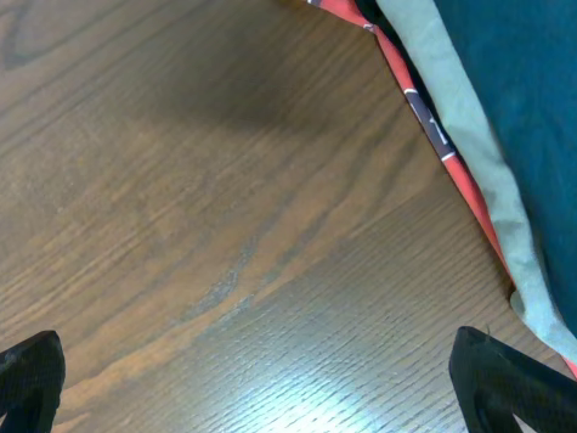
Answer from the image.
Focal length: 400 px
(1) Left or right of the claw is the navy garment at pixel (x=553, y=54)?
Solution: Right
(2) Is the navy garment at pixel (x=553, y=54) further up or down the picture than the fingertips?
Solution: Up
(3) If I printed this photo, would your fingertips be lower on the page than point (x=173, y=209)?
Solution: Yes
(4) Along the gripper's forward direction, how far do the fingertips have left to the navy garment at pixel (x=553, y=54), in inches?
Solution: Approximately 5.3 inches
